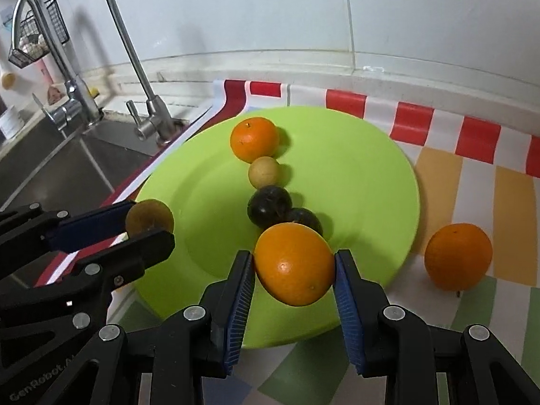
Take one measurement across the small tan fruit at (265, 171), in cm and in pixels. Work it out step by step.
Real size ≈ 2.4 cm
Edges: (248, 175), (280, 168)
Apparent size = √((280 − 248)² + (175 − 168)²) = 33 px
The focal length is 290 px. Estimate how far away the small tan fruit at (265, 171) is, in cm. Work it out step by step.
Depth = focal length × real size / apparent size = 290 × 2.4 / 33 = 21.1 cm
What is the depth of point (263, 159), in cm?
21.8
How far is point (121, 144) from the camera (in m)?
0.378
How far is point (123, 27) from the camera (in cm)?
24.5
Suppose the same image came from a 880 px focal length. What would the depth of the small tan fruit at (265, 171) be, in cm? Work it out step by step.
Depth = focal length × real size / apparent size = 880 × 2.4 / 33 = 64.0 cm
